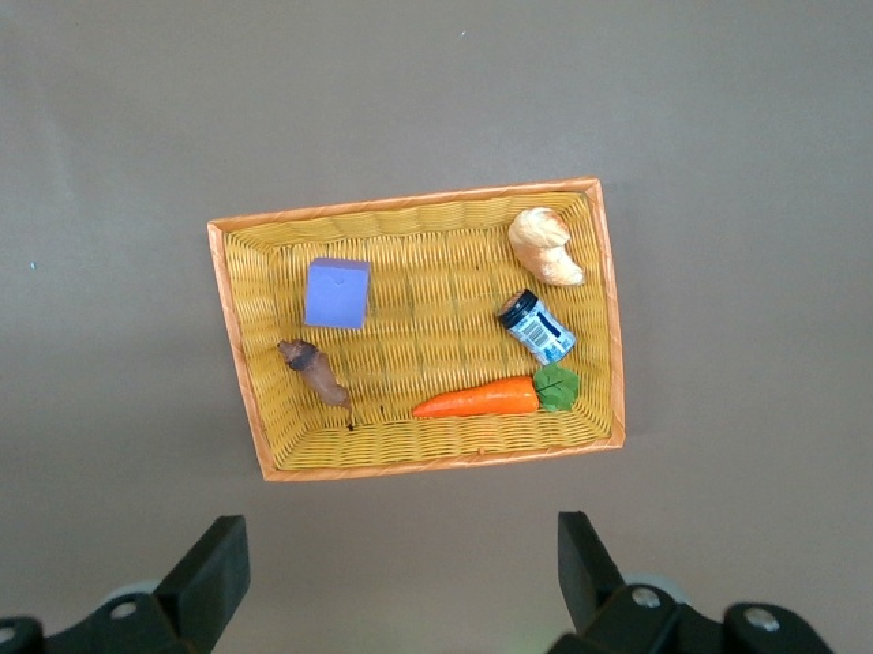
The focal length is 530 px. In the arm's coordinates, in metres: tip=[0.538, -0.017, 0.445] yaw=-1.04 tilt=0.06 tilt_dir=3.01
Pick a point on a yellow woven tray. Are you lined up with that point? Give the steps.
Yellow woven tray: at (431, 339)
Spot straight below the gripper: (440, 318)
Error right in the image ≈ -0.010 m
Error up in the image ≈ -0.025 m
Image right, in the arm's axes = (cos(yaw), sin(yaw)) = (cos(-1.04), sin(-1.04)) = (0.506, -0.862)
Image up, in the arm's axes = (-sin(yaw), cos(yaw)) = (0.862, 0.506)
Move = error right · image right + error up · image up = -0.010 · (0.506, -0.862) + (-0.025) · (0.862, 0.506) = (-0.027, -0.004) m
New position = tip + move = (0.538, -0.017) + (-0.027, -0.004) = (0.511, -0.021) m
Distance to move = √((-0.027)² + (-0.004)²) = 0.027 m
Lined up (within 0.02 m)? 0.027 ≥ 0.02, so no
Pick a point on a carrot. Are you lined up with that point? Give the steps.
Carrot: at (505, 395)
Spot straight below the gripper: (440, 318)
Error right in the image ≈ 0.071 m
Error up in the image ≈ -0.083 m
Image right, in the arm's axes = (cos(yaw), sin(yaw)) = (cos(-1.04), sin(-1.04)) = (0.506, -0.862)
Image up, in the arm's axes = (-sin(yaw), cos(yaw)) = (0.862, 0.506)
Move = error right · image right + error up · image up = 0.071 · (0.506, -0.862) + (-0.083) · (0.862, 0.506) = (-0.036, -0.103) m
New position = tip + move = (0.538, -0.017) + (-0.036, -0.103) = (0.502, -0.120) m
Distance to move = √((-0.036)² + (-0.103)²) = 0.109 m
Lined up (within 0.02 m)? 0.109 ≥ 0.02, so no
